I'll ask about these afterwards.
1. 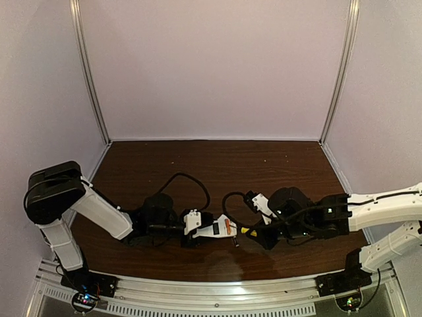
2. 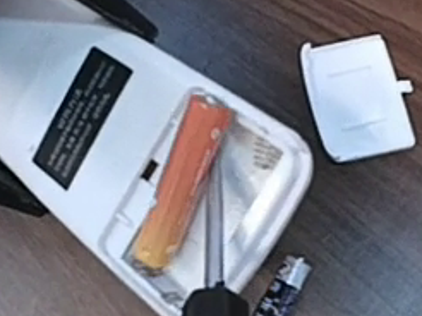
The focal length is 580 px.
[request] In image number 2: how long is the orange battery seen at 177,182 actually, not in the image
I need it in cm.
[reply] 4.4 centimeters
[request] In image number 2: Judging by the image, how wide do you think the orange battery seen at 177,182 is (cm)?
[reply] 1.1 centimeters
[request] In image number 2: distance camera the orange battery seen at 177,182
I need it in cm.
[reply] 13.7 centimeters
